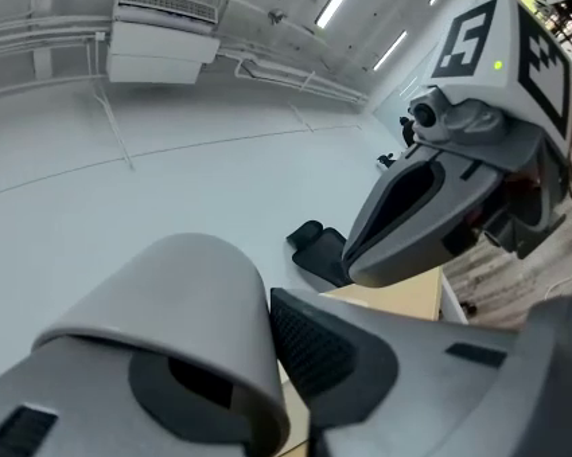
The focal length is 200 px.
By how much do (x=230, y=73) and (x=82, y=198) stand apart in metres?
2.457

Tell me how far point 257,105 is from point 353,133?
2.418 m

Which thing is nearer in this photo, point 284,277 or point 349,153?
point 284,277

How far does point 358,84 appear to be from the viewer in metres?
4.669

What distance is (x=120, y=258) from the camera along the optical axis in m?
0.888

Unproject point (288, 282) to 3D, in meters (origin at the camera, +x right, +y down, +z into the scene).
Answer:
(0.024, 0.396, 1.493)

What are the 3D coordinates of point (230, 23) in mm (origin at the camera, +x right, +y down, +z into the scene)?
(-584, -2496, 1658)

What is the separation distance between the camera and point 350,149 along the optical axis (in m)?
3.346

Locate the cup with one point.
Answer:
(179, 320)

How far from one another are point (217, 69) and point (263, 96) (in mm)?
749

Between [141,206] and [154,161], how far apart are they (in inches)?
14.72

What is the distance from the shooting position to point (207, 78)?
1.946m

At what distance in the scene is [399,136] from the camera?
4.939 m

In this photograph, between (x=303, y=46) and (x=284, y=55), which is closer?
(x=284, y=55)

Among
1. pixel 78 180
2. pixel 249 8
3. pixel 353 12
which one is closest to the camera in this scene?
pixel 78 180

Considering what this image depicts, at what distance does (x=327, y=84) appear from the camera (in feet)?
9.712

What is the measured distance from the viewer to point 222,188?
4.817 feet

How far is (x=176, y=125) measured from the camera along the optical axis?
142.2cm
